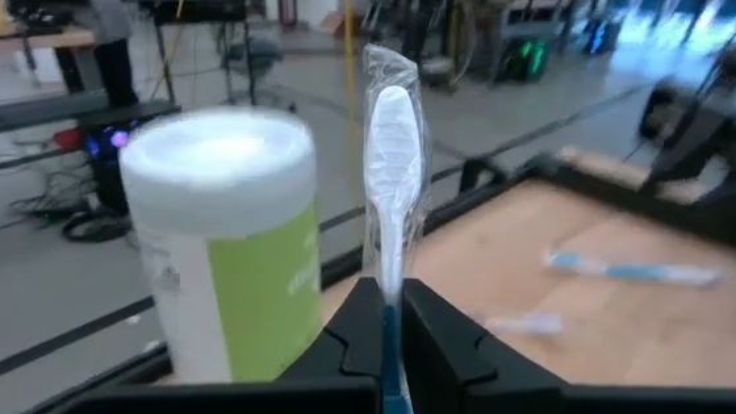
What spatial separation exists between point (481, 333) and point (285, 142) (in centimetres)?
18.5

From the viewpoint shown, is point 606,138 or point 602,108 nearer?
point 606,138

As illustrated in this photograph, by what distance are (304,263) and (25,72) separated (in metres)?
2.946

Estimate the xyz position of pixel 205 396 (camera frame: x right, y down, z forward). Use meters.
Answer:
(-0.014, 0.016, 0.035)

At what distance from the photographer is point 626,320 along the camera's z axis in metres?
0.425

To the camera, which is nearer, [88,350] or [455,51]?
[88,350]

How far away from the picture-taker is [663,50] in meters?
5.301

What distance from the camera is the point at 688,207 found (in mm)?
598

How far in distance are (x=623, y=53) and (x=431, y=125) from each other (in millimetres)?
3568

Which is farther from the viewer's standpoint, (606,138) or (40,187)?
(606,138)

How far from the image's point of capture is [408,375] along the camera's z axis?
0.296 feet

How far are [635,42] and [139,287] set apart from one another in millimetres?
5842

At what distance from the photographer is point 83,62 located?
2.154 metres

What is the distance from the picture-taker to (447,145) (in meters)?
3.148

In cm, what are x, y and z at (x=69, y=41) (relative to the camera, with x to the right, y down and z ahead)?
(-144.4, -79.9, 200.4)

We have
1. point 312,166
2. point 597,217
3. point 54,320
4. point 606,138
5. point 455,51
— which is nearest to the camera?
point 312,166

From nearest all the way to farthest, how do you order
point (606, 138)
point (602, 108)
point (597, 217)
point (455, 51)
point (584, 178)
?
1. point (597, 217)
2. point (584, 178)
3. point (606, 138)
4. point (602, 108)
5. point (455, 51)

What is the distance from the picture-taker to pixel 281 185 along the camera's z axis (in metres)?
0.214

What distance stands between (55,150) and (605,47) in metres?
5.776

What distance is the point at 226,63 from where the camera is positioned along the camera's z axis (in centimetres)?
325.0

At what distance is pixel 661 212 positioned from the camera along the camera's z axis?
58.8 cm

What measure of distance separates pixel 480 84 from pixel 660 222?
4367 millimetres

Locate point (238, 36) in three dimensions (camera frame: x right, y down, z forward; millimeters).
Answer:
(-1063, -1397, 3476)
